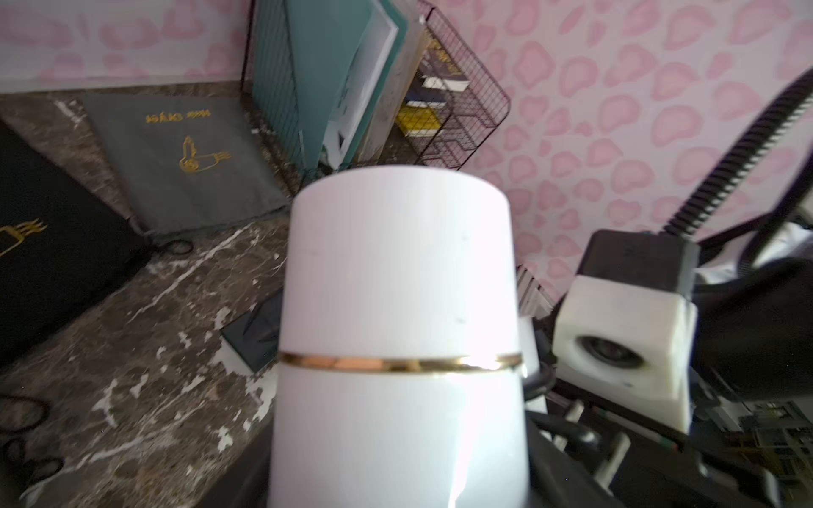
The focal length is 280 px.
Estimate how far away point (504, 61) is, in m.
0.680
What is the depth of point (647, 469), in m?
0.112
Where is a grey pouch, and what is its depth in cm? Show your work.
Location: (184, 155)
Opposite edges: (122, 181), (246, 121)
Span in pixels = √((246 − 122)² + (181 − 121)²) = 138 px
Actual span ≈ 20.8 cm
Depth = focal length × actual span / span in pixels = 280 × 20.8 / 138 = 42.2 cm
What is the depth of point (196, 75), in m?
0.527
